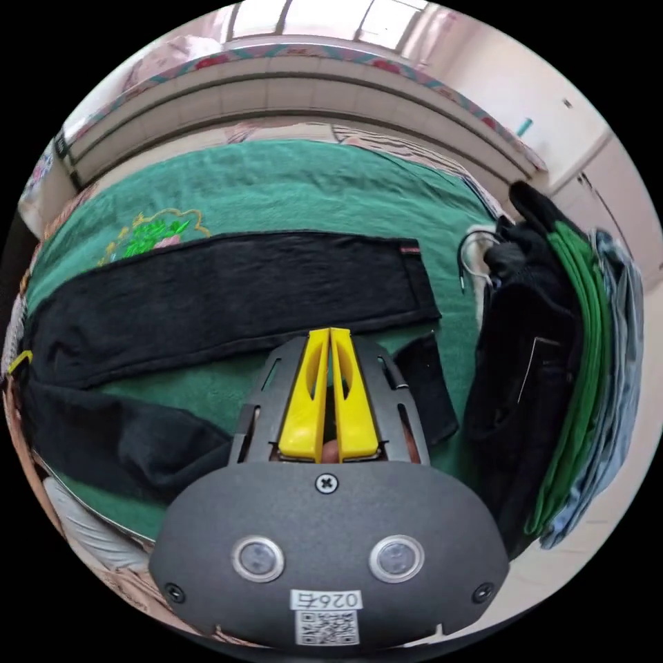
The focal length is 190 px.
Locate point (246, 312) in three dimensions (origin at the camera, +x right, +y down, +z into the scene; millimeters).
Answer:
(-97, -28, 213)

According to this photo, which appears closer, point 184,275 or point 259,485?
point 259,485

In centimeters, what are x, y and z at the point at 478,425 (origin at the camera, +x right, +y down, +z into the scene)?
(18.9, 11.2, 18.7)

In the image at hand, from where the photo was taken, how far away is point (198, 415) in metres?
0.18

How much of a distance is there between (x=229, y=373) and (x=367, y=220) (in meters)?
0.31

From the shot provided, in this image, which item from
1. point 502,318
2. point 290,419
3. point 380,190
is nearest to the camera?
point 290,419

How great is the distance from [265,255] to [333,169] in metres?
0.26

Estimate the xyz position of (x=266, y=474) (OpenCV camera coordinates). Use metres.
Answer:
(-0.018, 0.039, 0.046)

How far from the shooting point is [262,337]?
20.9cm

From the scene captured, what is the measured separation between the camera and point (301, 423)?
0.220 ft

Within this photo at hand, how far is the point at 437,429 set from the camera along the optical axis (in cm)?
20.2

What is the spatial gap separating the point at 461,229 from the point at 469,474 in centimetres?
48.1

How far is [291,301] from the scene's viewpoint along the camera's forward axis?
22.4 cm

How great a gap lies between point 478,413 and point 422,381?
0.09 metres

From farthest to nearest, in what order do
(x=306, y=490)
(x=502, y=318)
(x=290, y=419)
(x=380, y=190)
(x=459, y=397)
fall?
(x=380, y=190) > (x=459, y=397) > (x=502, y=318) > (x=290, y=419) > (x=306, y=490)

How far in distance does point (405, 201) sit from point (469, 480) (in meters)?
0.52

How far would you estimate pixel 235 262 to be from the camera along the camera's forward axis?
8.81 inches

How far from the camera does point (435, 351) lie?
0.766 feet

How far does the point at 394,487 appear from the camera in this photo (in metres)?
0.04

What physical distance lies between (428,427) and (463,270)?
291 millimetres

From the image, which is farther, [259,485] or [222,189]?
[222,189]

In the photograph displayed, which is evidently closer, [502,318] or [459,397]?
[502,318]

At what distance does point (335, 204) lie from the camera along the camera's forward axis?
0.29 metres
